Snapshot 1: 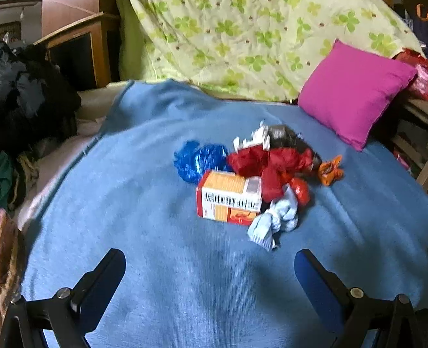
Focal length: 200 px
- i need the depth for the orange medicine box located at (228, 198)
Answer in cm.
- 23.7 centimeters from the camera.
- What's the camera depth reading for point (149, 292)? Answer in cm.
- It's roughly 17.8 centimeters from the lens.
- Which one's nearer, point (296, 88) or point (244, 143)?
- It looks like point (244, 143) is nearer.
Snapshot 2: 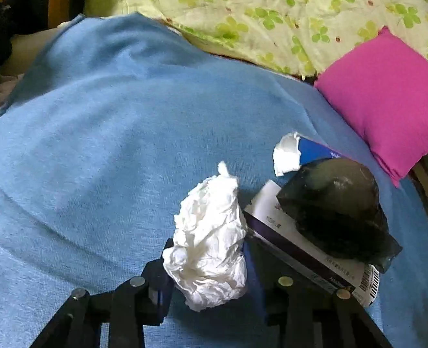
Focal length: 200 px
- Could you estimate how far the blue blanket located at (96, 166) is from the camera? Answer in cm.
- 14.6 centimeters from the camera.
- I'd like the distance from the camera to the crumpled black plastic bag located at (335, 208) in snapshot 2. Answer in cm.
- Maybe 9.5 centimeters.
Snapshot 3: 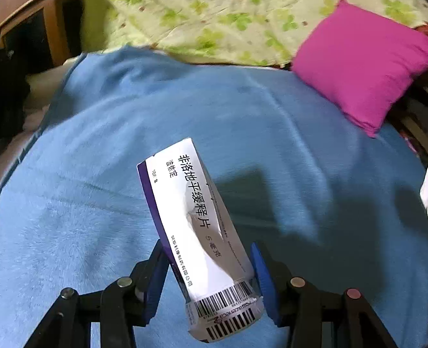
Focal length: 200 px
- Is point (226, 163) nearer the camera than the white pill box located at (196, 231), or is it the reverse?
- The white pill box located at (196, 231).
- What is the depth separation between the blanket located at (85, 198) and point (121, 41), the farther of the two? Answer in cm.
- Roughly 45.2 centimeters farther from the camera.
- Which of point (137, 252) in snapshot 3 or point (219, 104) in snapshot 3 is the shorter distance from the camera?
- Point (137, 252) in snapshot 3 is closest.
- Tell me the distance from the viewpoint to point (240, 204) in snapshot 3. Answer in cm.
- The depth is 19.9 centimeters.
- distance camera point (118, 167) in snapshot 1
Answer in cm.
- It's 34.8 centimeters away.
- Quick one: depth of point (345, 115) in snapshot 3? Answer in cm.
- Point (345, 115) in snapshot 3 sits about 37.7 centimeters away.
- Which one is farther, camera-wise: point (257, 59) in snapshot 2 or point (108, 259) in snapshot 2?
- Point (257, 59) in snapshot 2, it's more distant.
